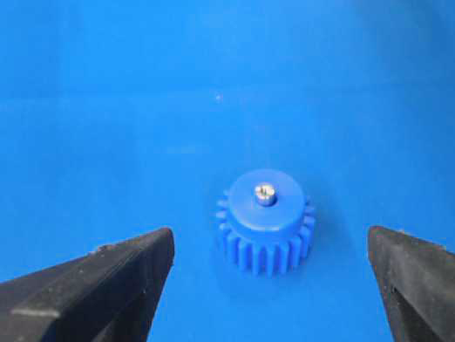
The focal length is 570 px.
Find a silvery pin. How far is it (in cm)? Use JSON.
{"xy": [263, 193], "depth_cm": 35.4}
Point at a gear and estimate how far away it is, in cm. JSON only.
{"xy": [266, 225], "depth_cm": 34.2}
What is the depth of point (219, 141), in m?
0.439
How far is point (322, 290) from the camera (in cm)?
36.7
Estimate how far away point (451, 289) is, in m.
0.100
